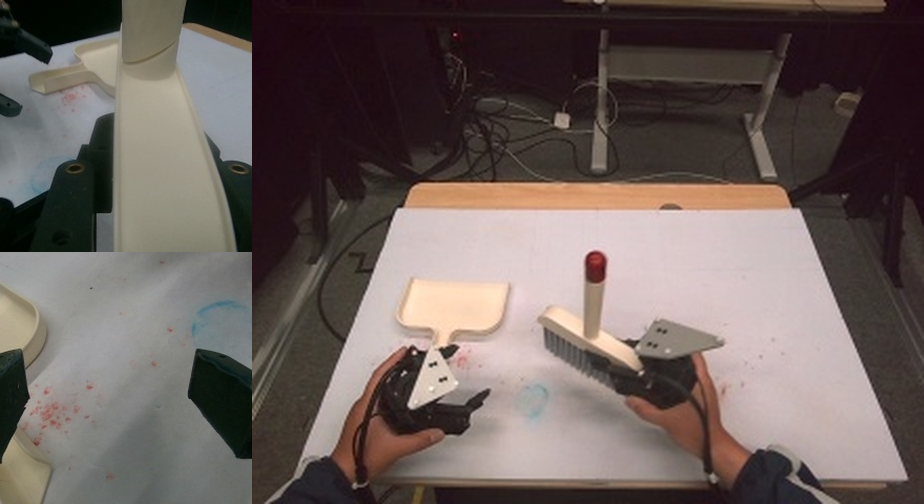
The cream plastic dustpan seen at <8, 326> sits 19.7 centimeters from the camera.
The surface at <128, 324> sits 17.4 centimeters from the camera.
The surface at <249, 274> sits 17.6 centimeters from the camera.
The surface at <185, 274> sits 18.7 centimeters from the camera.
The surface at <183, 453> sits 12.8 centimeters from the camera.
The surface at <42, 486> sits 12.8 centimeters from the camera.
